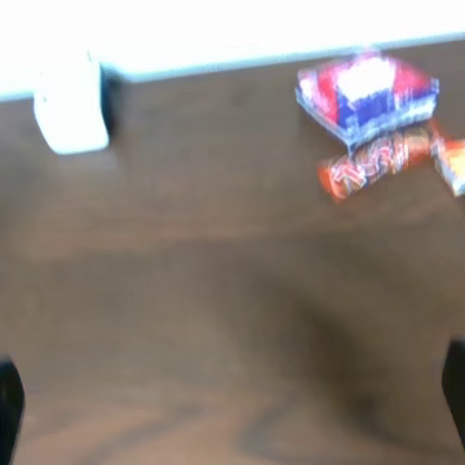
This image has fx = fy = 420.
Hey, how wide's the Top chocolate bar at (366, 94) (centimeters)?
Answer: 14.3 centimeters
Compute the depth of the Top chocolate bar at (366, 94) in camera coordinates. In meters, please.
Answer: 0.505 meters
